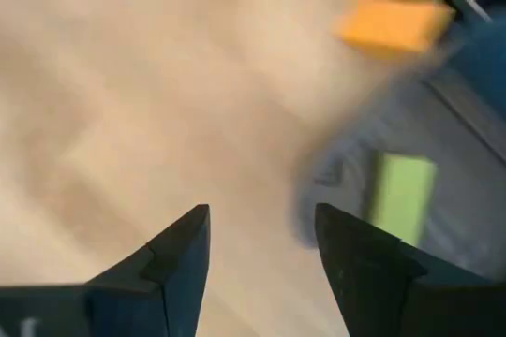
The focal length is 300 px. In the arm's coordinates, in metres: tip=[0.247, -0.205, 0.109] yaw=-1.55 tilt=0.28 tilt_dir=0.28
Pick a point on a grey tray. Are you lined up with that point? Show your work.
Grey tray: pixel (476, 149)
Where the gripper would land: (263, 179)
Error right in the image ≈ 0.150 m
Error up in the image ≈ 0.023 m
Image right, in the arm's axes = (cos(yaw), sin(yaw)) = (cos(-1.55), sin(-1.55)) = (0.021, -1.000)
Image up, in the arm's axes = (-sin(yaw), cos(yaw)) = (1.000, 0.021)
Move = error right * image right + error up * image up = 0.150 * (0.021, -1.000) + 0.023 * (1.000, 0.021) = (0.026, -0.150) m
New position = tip + move = (0.247, -0.205) + (0.026, -0.150) = (0.273, -0.355) m
Distance to move = sqrt(0.026^2 + (-0.150)^2) = 0.152 m
Lined up (within 0.02 m)? 0.152 >= 0.02, so no
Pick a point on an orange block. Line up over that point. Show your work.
Orange block: pixel (392, 26)
Where the gripper would land: (263, 179)
Error right in the image ≈ 0.078 m
Error up in the image ≈ 0.098 m
Image right, in the arm's axes = (cos(yaw), sin(yaw)) = (cos(-1.55), sin(-1.55)) = (0.021, -1.000)
Image up, in the arm's axes = (-sin(yaw), cos(yaw)) = (1.000, 0.021)
Move = error right * image right + error up * image up = 0.078 * (0.021, -1.000) + 0.098 * (1.000, 0.021) = (0.100, -0.076) m
New position = tip + move = (0.247, -0.205) + (0.100, -0.076) = (0.347, -0.281) m
Distance to move = sqrt(0.100^2 + (-0.076)^2) = 0.126 m
Lined up already (within 0.02 m)? 0.126 >= 0.02, so no
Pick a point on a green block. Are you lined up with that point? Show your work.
Green block: pixel (404, 198)
Where the gripper would land: (263, 179)
Error right in the image ≈ 0.099 m
Error up in the image ≈ -0.012 m
Image right, in the arm's axes = (cos(yaw), sin(yaw)) = (cos(-1.55), sin(-1.55)) = (0.021, -1.000)
Image up, in the arm's axes = (-sin(yaw), cos(yaw)) = (1.000, 0.021)
Move = error right * image right + error up * image up = 0.099 * (0.021, -1.000) + (-0.012) * (1.000, 0.021) = (-0.010, -0.099) m
New position = tip + move = (0.247, -0.205) + (-0.010, -0.099) = (0.237, -0.304) m
Distance to move = sqrt((-0.010)^2 + (-0.099)^2) = 0.100 m
Lined up (within 0.02 m)? 0.100 >= 0.02, so no
